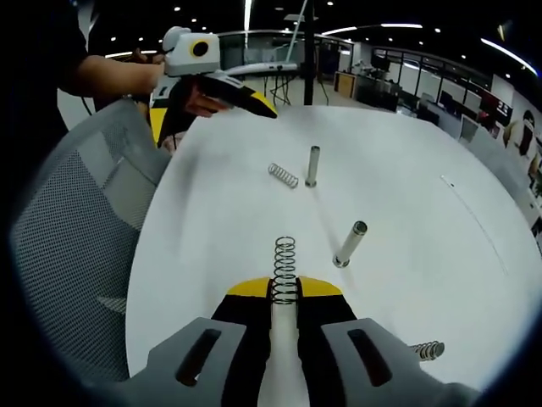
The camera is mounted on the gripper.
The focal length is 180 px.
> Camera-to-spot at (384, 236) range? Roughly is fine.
184 millimetres
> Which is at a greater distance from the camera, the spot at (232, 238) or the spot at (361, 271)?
The spot at (232, 238)
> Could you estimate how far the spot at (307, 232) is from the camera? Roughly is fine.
192 millimetres
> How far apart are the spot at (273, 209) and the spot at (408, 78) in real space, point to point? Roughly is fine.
6141 millimetres
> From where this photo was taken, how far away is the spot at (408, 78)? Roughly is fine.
3305 millimetres
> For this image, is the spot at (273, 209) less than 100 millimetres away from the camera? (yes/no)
No
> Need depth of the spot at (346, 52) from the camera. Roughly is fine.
3852 millimetres
